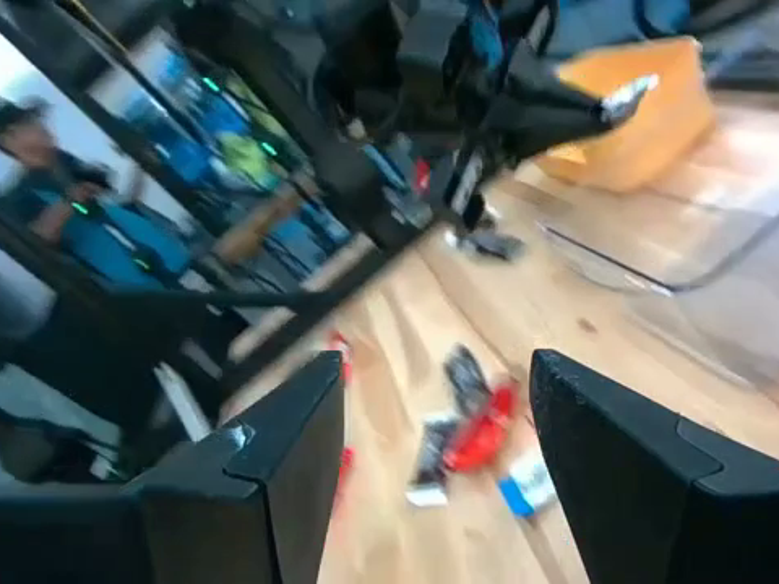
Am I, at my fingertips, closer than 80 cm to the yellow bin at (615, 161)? yes
